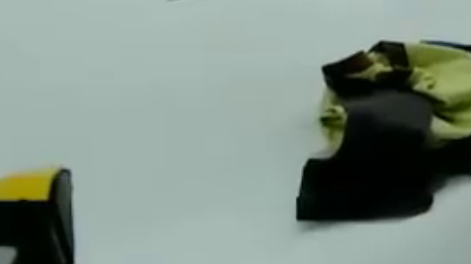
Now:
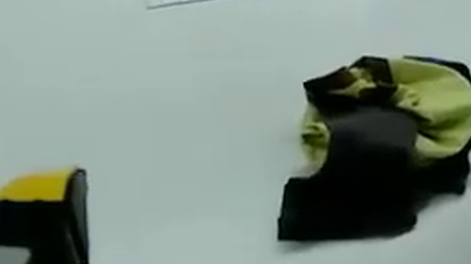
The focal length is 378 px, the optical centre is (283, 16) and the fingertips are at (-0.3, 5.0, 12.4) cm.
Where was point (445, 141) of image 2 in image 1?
[460, 123]
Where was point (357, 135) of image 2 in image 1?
[373, 117]
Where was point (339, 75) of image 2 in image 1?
[356, 59]
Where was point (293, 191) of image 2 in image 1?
[312, 172]
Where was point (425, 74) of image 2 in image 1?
[440, 57]
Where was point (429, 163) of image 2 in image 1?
[444, 143]
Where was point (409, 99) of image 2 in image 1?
[425, 81]
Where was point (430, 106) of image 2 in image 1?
[445, 88]
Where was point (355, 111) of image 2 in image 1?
[372, 94]
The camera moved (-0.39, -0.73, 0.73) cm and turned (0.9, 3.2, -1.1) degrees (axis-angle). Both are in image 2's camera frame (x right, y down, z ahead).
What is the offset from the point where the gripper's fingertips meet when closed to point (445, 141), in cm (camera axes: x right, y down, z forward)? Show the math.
In image 1: (460, 123)
Lens distortion: too large to triangulate
Depth by eye ≈ 28.7 cm
Right of the camera ≈ 13.7 cm
Down from the camera ≈ 10.6 cm
Offset = (right, down, depth) − fingertips = (13.7, 10.6, 28.7) − (-0.3, 5.0, 12.4) = (14.0, 5.6, 16.3) cm
Between the fingers? no
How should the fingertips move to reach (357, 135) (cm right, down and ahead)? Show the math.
In image 1: (373, 117)
Lens distortion: too large to triangulate
Depth by eye ≈ 26.4 cm
Right of the camera ≈ 5.4 cm
Down from the camera ≈ 8.7 cm
Offset = (right, down, depth) − fingertips = (5.4, 8.7, 26.4) − (-0.3, 5.0, 12.4) = (5.7, 3.7, 14.0) cm
Between the fingers? no
